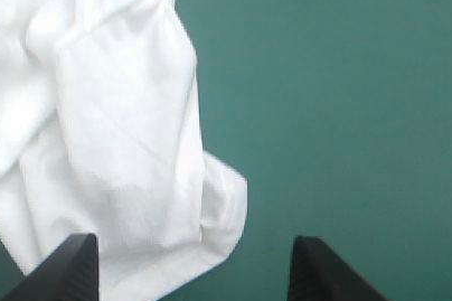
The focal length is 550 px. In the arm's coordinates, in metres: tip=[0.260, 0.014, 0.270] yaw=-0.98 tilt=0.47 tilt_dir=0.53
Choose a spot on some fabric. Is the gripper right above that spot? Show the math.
Fabric: at (37, 116)
Spot straight below the gripper: (178, 224)
Gap right in the image ≈ -0.078 m
Gap up in the image ≈ 0.056 m
Image right, in the arm's axes = (cos(yaw), sin(yaw)) = (cos(-0.98), sin(-0.98)) = (0.557, -0.830)
Image up, in the arm's axes = (-sin(yaw), cos(yaw)) = (0.830, 0.557)
Move = gap right × image right + gap up × image up = -0.078 × (0.557, -0.830) + 0.056 × (0.830, 0.557) = (0.003, 0.096) m
Goal = tip + move = (0.260, 0.014) + (0.003, 0.096) = (0.263, 0.110) m
Length of the move = √(0.003² + 0.096²) = 0.096 m
Lined up (within 0.02 m)? 0.096 ≥ 0.02, so no
